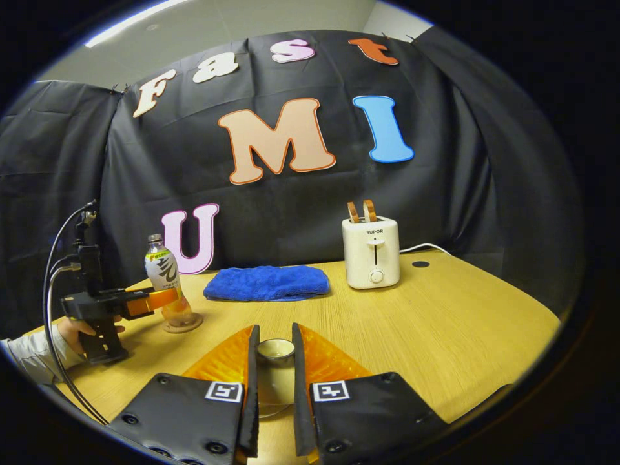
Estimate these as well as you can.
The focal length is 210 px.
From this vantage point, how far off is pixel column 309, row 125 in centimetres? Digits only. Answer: 66.7
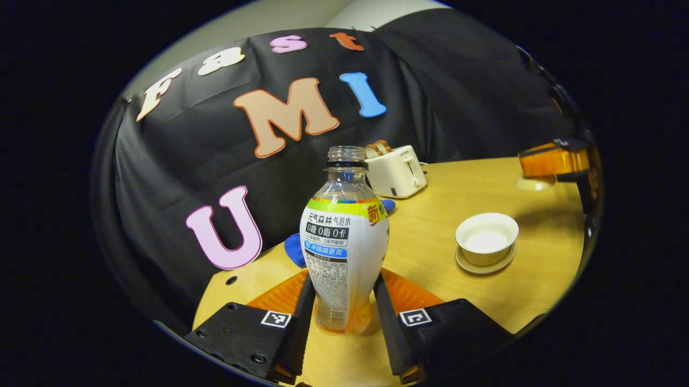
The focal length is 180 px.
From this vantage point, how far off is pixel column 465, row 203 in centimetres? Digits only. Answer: 32.2
